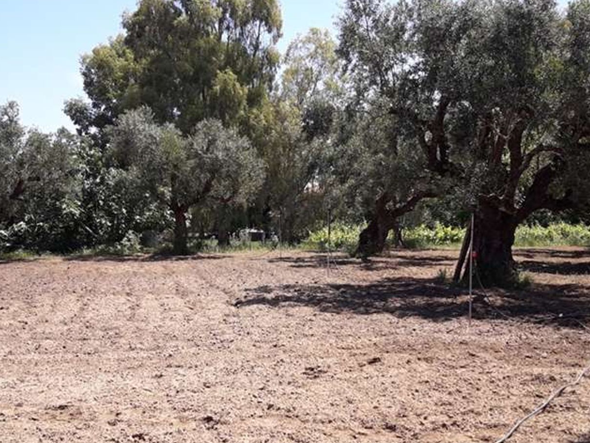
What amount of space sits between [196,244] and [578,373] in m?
26.2

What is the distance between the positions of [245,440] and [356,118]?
53.9 ft

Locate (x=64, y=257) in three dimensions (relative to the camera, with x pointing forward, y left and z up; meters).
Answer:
(30.12, 9.94, -1.55)

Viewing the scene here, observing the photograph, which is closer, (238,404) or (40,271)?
(238,404)

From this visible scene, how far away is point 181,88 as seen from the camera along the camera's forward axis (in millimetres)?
37078

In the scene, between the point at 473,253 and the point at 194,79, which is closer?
the point at 473,253

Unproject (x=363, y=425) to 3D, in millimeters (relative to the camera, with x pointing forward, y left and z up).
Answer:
(6099, -606, -1796)

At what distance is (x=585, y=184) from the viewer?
1520 cm

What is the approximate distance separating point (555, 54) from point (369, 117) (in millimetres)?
6199

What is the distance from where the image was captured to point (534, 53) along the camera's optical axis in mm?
13734

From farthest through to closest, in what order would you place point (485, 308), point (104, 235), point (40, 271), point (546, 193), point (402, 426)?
point (104, 235) > point (40, 271) > point (546, 193) > point (485, 308) > point (402, 426)

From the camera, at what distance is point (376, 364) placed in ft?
27.5

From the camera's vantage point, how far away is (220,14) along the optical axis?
37.7 metres

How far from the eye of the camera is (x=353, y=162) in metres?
28.8

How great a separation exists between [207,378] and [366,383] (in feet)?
5.78

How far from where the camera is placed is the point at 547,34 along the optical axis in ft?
45.7

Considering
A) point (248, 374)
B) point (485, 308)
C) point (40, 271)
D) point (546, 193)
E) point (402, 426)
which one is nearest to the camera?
point (402, 426)

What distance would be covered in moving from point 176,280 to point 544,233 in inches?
1036

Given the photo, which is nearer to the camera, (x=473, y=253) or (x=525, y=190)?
(x=473, y=253)

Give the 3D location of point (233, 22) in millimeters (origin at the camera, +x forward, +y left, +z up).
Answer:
(38416, 3347, 10816)

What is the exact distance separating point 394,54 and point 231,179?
14.8 meters

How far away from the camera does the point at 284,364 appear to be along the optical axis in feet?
27.5

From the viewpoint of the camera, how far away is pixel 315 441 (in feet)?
18.6
